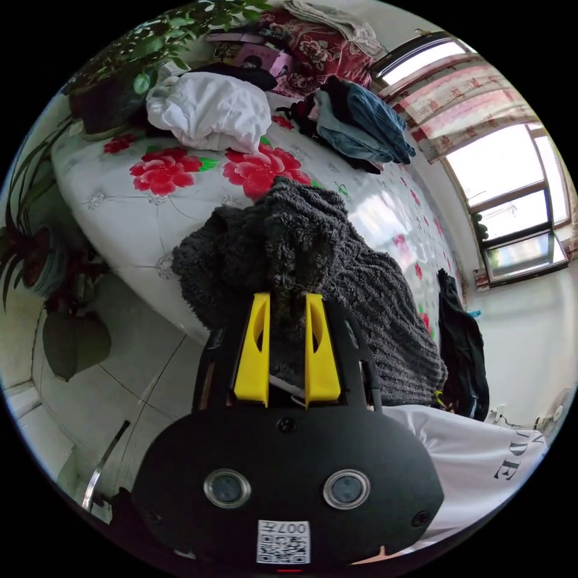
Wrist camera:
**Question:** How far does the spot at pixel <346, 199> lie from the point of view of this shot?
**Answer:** It's 0.413 metres away.

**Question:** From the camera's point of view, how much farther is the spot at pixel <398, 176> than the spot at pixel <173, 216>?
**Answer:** The spot at pixel <398, 176> is farther by 0.650 metres.

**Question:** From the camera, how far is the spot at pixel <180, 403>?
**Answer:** The depth is 0.760 metres.

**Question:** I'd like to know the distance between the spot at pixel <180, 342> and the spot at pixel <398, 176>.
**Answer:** Just about 1.758 metres.

